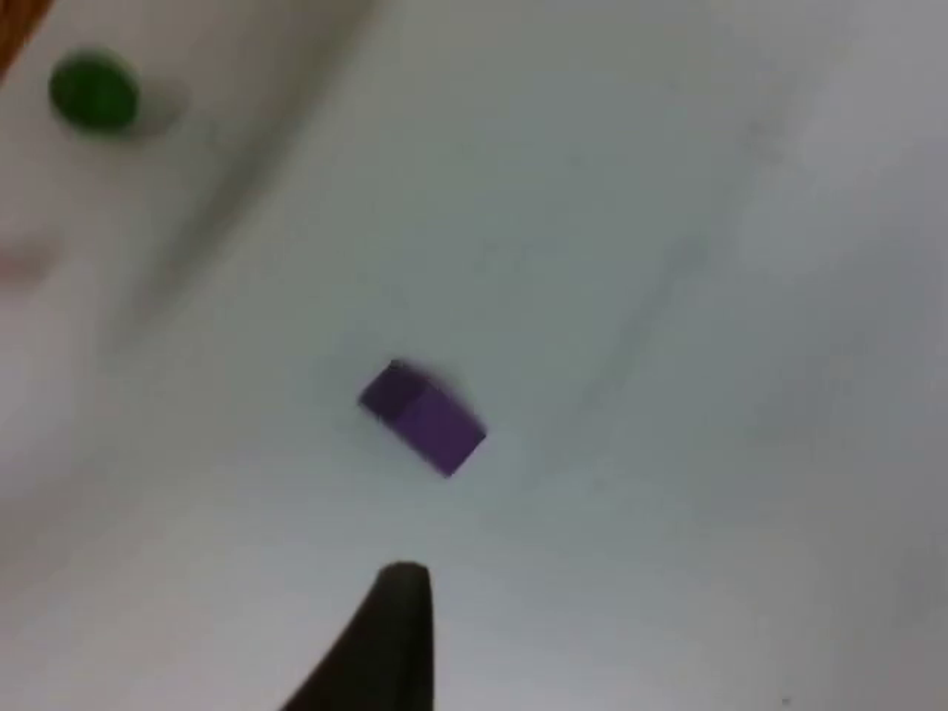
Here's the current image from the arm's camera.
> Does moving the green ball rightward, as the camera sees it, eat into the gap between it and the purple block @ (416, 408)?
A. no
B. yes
B
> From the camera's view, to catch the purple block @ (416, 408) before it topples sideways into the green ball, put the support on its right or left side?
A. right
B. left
B
